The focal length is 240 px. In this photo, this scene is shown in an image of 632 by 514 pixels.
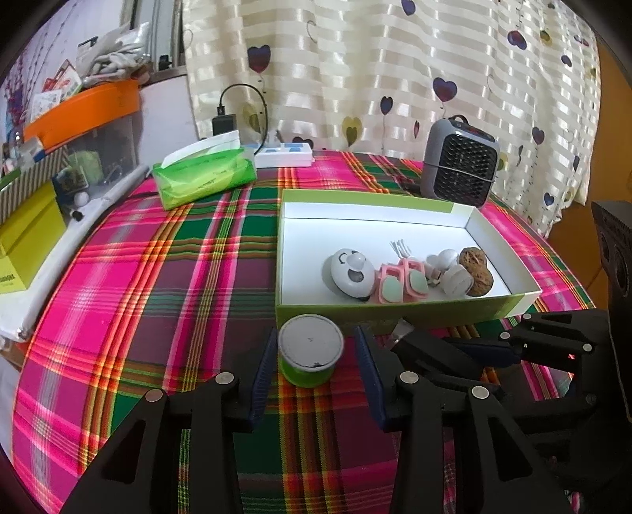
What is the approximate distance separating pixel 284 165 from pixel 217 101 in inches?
8.58

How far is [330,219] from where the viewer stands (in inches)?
10.18

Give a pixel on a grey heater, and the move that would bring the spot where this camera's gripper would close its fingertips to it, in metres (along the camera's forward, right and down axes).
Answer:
(458, 162), offset (0.141, 0.197, -0.181)

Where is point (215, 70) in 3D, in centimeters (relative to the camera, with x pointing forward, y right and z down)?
(32.8, -19.7, -38.9)

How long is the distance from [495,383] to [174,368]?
0.226 metres

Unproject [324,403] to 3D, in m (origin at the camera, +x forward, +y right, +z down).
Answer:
(0.124, 0.005, 0.077)

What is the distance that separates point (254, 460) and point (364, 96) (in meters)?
0.573

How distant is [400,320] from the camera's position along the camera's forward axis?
5.49 inches

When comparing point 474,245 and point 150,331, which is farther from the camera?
point 474,245

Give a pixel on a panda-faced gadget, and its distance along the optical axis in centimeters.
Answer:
(351,272), 17.4 centimeters

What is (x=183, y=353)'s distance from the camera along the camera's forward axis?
13.8 centimetres

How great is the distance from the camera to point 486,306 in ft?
0.495

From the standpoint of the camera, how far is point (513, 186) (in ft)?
2.067

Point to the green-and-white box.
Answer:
(399, 308)

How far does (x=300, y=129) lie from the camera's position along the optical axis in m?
0.448

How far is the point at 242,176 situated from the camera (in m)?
0.294

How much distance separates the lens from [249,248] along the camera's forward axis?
0.719 ft

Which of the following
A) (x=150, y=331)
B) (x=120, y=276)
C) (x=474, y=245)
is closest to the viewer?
(x=150, y=331)

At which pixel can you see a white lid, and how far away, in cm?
(310, 351), 11.6 cm

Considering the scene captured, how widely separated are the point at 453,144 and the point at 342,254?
0.237m

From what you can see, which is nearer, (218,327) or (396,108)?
(218,327)

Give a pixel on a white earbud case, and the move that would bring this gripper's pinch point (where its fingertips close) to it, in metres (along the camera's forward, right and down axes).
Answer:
(454,276), offset (0.046, 0.113, -0.028)
